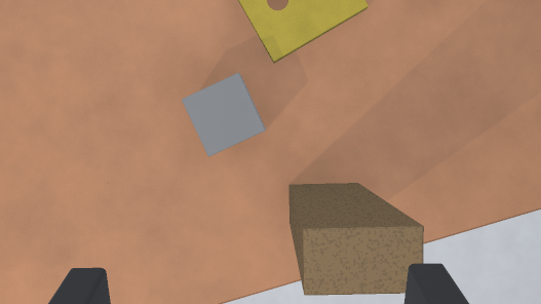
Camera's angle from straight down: 3°
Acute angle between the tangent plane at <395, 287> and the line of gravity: 88°
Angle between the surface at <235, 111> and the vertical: 90°
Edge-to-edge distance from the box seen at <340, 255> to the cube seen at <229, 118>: 4.7 centimetres
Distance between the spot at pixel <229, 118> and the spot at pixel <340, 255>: 14.8 centimetres
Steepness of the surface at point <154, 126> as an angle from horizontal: 0°
